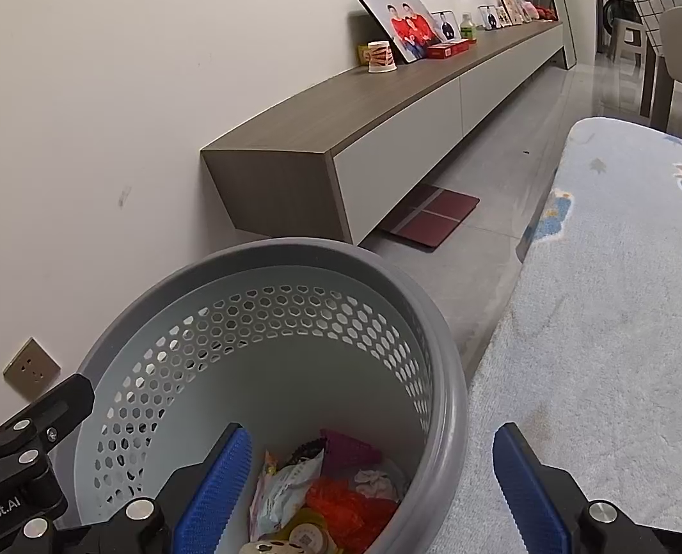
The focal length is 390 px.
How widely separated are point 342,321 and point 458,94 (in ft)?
2.716

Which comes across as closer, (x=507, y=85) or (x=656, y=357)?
(x=656, y=357)

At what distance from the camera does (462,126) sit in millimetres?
969

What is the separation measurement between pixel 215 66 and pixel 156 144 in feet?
0.668

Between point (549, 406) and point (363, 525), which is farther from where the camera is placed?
point (363, 525)

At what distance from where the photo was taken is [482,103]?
3.429ft

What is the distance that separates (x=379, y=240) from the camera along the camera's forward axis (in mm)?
1010

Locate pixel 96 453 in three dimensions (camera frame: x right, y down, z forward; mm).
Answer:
(-179, 117, 222)

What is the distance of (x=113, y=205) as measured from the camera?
61.3cm

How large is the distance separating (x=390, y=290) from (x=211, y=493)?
161mm

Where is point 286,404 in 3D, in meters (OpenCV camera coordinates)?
(-0.055, 0.126, 0.376)

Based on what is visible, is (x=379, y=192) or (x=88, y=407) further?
(x=379, y=192)

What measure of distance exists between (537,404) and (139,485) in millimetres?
289

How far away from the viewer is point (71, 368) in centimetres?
59.0

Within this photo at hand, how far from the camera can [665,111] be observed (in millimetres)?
789

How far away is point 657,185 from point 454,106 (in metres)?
0.690

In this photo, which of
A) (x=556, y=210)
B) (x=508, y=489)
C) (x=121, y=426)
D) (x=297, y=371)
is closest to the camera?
(x=508, y=489)

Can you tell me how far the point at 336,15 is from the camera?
89.8 centimetres

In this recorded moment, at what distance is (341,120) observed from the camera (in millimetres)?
671

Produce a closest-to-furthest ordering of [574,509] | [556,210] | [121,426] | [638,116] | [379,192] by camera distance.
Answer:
[574,509], [121,426], [556,210], [379,192], [638,116]

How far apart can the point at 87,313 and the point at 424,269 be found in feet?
2.365

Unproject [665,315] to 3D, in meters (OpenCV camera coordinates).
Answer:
(0.204, 0.015, 0.186)

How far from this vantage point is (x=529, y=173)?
1153 mm
